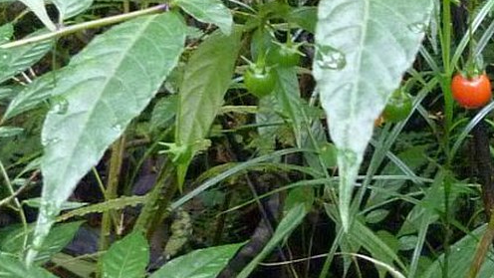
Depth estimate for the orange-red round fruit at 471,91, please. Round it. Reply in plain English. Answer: 16 inches or so.
